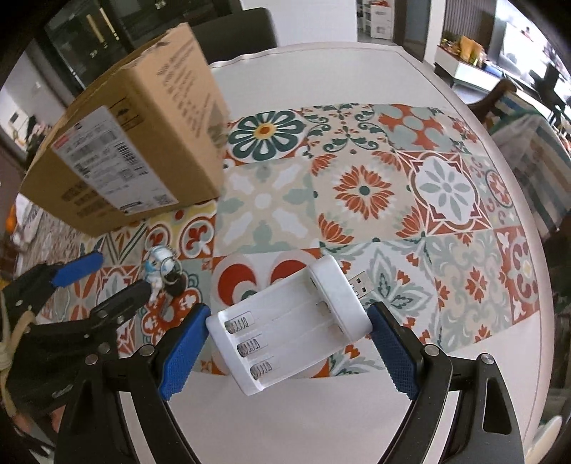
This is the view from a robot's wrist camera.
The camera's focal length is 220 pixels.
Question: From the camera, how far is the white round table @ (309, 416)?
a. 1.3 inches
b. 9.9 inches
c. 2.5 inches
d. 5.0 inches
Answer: d

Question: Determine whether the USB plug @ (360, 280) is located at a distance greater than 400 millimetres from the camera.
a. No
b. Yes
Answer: a

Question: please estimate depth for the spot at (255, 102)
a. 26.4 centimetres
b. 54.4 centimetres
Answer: a

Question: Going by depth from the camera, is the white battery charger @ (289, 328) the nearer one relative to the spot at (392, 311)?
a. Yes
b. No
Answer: a

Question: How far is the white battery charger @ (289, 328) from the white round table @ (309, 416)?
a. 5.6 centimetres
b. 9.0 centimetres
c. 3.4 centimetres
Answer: b

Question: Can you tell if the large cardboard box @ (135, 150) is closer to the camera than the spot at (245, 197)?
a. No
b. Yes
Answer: b

